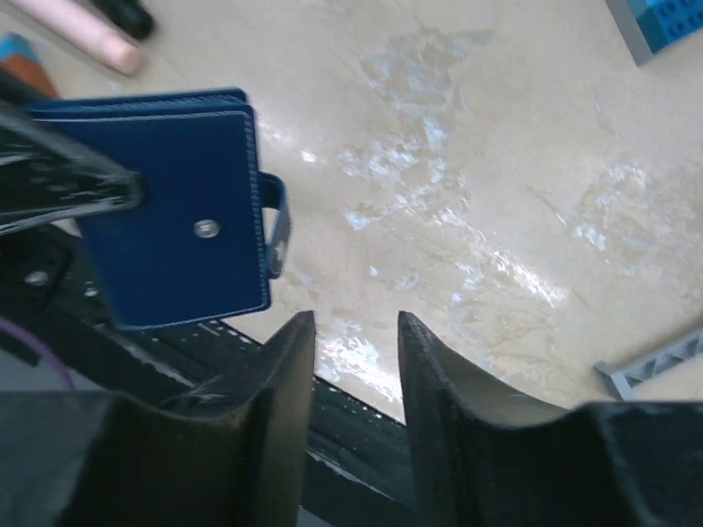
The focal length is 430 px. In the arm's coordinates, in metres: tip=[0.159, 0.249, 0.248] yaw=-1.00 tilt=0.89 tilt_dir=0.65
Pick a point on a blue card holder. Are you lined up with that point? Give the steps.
Blue card holder: at (181, 258)
Where the gripper would land if lowered vertically: (383, 292)
Error right in the image ≈ -0.081 m
Error up in the image ≈ 0.024 m
Image right, in the arm's axes = (cos(yaw), sin(yaw)) = (cos(-1.00), sin(-1.00)) = (0.540, -0.841)
Image up, in the arm's axes = (-sin(yaw), cos(yaw)) = (0.841, 0.540)
Move = error right × image right + error up × image up = -0.081 × (0.540, -0.841) + 0.024 × (0.841, 0.540) = (-0.024, 0.081) m
Target = tip + move = (0.159, 0.249) + (-0.024, 0.081) = (0.135, 0.330) m
Length of the move = √((-0.024)² + 0.081²) = 0.084 m
Lined up (within 0.02 m)? 0.084 ≥ 0.02, so no
